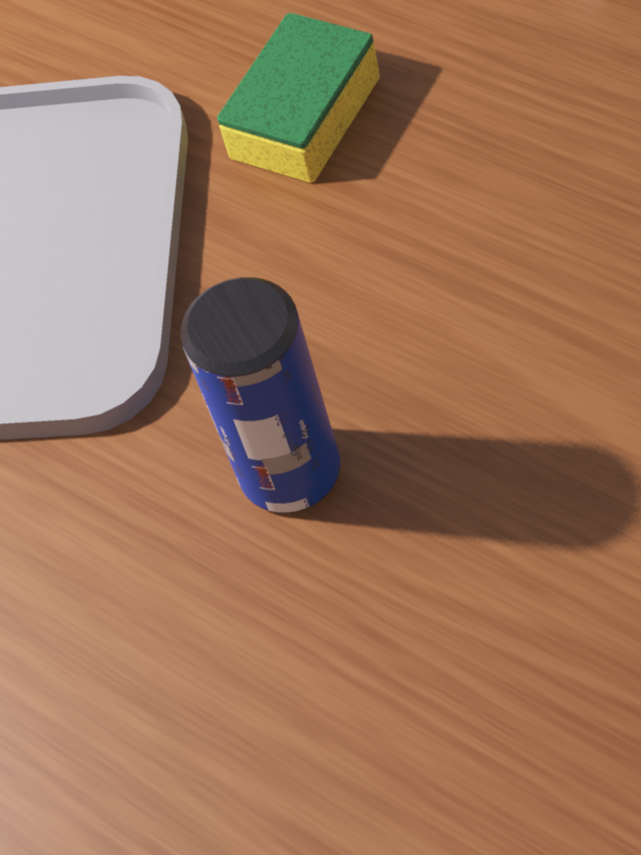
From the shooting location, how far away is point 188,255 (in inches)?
35.37

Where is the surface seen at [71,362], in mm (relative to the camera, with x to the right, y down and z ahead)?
(-136, -35, 868)

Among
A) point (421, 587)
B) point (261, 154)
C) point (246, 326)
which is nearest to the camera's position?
point (246, 326)

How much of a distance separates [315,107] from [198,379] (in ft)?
0.802

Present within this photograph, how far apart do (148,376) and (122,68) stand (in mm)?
245

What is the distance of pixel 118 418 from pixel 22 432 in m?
0.052

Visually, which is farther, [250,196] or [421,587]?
[250,196]

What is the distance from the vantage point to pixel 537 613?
0.751 meters

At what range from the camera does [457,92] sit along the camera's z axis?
930mm

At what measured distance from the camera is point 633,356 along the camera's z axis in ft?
2.680

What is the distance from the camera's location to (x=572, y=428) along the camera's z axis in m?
0.800

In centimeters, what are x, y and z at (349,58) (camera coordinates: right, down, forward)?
(1.6, -21.0, 90.9)

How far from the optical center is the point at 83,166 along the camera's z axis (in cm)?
94.3

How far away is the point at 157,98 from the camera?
0.953 m

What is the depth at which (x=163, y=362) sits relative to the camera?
33.65 inches

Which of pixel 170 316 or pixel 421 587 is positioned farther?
pixel 170 316

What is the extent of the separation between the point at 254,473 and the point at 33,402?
15.7 centimetres
